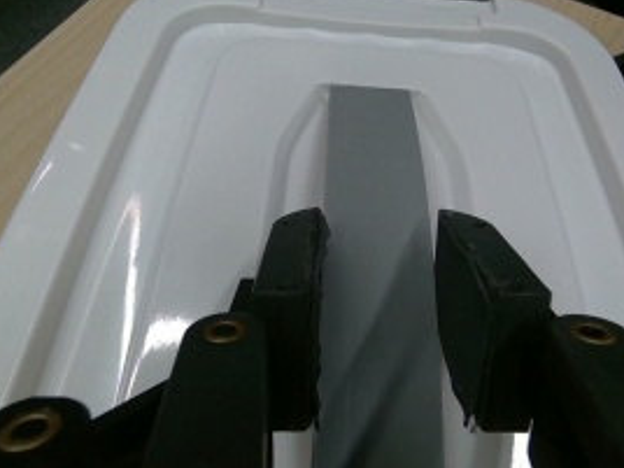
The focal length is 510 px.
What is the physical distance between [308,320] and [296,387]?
1.1 centimetres

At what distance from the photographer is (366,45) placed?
7.07 inches

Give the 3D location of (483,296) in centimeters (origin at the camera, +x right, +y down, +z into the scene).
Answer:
(2.6, 0.9, 7.4)

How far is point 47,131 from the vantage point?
1.077 feet

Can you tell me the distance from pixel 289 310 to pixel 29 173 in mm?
297

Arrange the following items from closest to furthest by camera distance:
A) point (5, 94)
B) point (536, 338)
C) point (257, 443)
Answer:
point (257, 443), point (536, 338), point (5, 94)

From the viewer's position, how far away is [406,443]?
3.24 inches

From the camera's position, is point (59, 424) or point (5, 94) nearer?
point (59, 424)

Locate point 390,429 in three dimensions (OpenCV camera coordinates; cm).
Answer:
(1.3, 3.2, 8.3)

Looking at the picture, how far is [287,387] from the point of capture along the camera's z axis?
0.256 ft

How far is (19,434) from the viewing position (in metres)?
0.058

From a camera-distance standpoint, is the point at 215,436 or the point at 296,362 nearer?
the point at 215,436

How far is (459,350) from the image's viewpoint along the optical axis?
84 mm

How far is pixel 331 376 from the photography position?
0.088m

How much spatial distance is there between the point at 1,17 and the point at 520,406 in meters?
1.568

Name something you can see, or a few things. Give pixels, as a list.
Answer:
- lid [194,124]
- grey handle [373,147]

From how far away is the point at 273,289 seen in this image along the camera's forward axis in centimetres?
7.5

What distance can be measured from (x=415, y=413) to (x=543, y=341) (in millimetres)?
26
